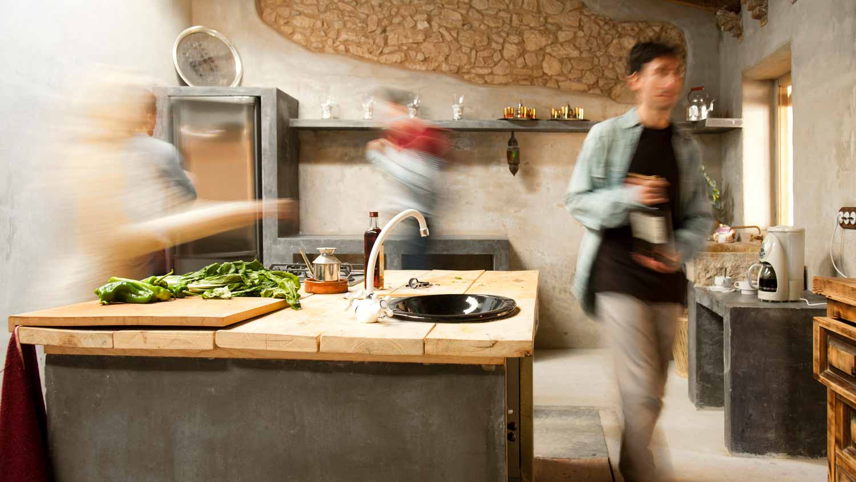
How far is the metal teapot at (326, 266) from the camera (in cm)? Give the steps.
Edge pixels: (326, 247), (326, 281)
Actual size ≈ 14.2 cm
Apparent size = 281 − 247 = 34 px
Focal length ≈ 610 px
Depth = focal length × actual size ÷ apparent size = 610 × 14.2 ÷ 34 = 254.8 cm
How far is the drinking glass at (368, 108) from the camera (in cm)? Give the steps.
Edge pixels: (368, 94), (367, 119)
Actual size ≈ 22.9 cm
Apparent size = √((368 − 367)² + (119 − 94)²) = 25 px
Depth = focal length × actual size ÷ apparent size = 610 × 22.9 ÷ 25 = 558.8 cm
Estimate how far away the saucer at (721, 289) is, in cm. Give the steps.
Edge pixels: (707, 287), (735, 289)
Actual size ≈ 16.7 cm
Apparent size = √((735 − 707)² + (289 − 287)²) = 28 px
Depth = focal length × actual size ÷ apparent size = 610 × 16.7 ÷ 28 = 363.8 cm
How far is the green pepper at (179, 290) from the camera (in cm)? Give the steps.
Edge pixels: (164, 287), (194, 294)
Actual size ≈ 11.2 cm
Apparent size = √((194 − 164)² + (294 − 287)²) = 31 px
Depth = focal length × actual size ÷ apparent size = 610 × 11.2 ÷ 31 = 220.4 cm
